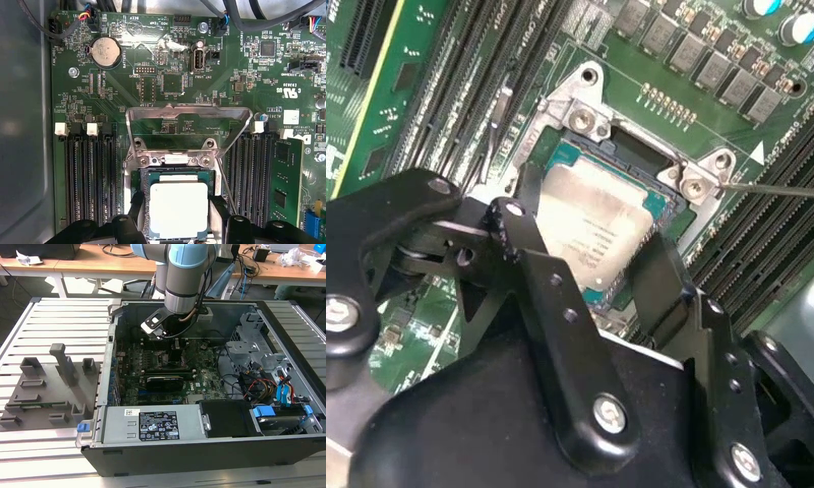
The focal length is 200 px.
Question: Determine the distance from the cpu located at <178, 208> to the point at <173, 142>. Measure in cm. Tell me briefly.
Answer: Estimated: 4.8 cm.

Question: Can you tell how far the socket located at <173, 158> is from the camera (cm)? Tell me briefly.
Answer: Estimated at 14.8 cm.

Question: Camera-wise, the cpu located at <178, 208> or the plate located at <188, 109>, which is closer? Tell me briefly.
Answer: Looks like the plate.

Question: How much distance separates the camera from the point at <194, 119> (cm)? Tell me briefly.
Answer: 15.6 cm or so.

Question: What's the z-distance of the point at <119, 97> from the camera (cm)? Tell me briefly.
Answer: 15.1 cm from the camera.

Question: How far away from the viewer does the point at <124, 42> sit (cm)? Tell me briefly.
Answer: About 14.8 cm.

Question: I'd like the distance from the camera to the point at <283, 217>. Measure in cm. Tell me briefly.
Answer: Around 14.4 cm.

